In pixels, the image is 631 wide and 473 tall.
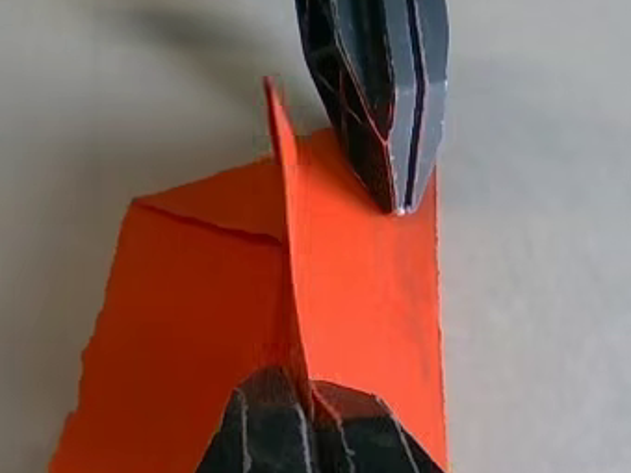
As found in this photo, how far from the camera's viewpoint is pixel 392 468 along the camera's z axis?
0.071m

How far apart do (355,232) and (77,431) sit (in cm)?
8.0

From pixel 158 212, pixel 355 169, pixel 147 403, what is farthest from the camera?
pixel 355 169

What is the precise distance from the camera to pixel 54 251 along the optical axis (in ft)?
0.474

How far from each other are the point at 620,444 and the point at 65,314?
130 mm

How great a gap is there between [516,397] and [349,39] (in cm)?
8.9

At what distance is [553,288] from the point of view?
0.194 metres

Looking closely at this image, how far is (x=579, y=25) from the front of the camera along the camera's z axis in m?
0.280

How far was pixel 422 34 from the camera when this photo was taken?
0.536ft

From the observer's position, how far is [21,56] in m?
0.171

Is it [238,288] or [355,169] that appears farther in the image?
[355,169]

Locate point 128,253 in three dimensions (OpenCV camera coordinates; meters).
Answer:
(-0.038, 0.003, 0.145)

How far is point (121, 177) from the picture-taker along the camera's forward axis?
0.162 meters

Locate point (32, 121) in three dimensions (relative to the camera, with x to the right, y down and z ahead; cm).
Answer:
(-6.4, -2.6, 16.2)

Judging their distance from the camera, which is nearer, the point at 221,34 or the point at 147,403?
the point at 147,403

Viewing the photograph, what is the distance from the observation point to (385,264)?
0.171 meters

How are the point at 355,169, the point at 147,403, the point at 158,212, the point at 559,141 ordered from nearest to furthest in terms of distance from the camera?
the point at 147,403 < the point at 158,212 < the point at 355,169 < the point at 559,141

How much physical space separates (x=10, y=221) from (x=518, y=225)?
132mm

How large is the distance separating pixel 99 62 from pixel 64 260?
6.0cm

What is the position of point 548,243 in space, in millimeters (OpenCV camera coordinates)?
(63, 2, 204)

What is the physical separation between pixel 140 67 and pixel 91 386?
90 millimetres

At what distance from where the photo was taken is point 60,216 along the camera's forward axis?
0.493 ft

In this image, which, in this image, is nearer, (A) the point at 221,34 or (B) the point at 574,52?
(A) the point at 221,34
